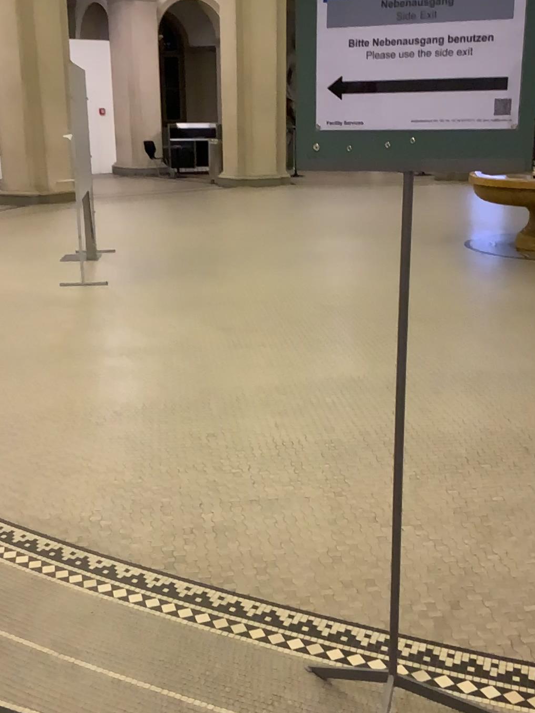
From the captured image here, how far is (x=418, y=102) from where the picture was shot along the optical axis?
5.63ft

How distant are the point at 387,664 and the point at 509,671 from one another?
1.17ft

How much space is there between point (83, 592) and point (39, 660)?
1.17 ft

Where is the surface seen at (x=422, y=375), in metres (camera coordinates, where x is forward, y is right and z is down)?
(4.89, 0.90, 0.11)

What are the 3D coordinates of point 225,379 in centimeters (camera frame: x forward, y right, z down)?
(479, -24, 13)

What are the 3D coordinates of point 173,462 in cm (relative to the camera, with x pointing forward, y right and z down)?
(377, -42, 47)

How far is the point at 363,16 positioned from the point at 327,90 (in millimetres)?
164

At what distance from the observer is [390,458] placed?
2410 millimetres

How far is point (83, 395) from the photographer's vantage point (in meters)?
4.58

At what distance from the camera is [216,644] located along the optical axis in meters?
2.51

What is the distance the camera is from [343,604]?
107 inches

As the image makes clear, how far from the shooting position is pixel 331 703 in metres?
2.26

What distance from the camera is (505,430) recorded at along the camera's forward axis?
4.13 m

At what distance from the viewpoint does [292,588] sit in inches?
111

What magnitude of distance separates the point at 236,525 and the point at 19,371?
7.45ft

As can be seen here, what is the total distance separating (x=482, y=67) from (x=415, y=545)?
1887 mm

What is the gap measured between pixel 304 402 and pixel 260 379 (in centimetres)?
43

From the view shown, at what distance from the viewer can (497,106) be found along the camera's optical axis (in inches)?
65.6
